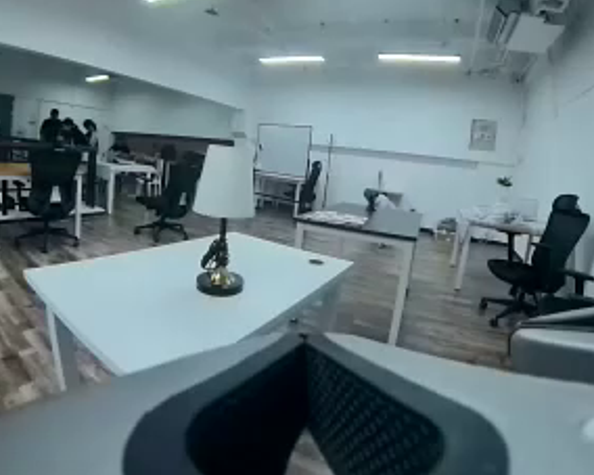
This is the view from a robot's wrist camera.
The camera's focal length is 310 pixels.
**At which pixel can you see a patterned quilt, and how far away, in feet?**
Not in the image

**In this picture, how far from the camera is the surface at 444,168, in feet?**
16.4

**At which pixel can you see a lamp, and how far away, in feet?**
220,239, 2.7 ft

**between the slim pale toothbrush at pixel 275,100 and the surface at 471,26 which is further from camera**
Slim pale toothbrush not found

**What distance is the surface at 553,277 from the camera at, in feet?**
6.9

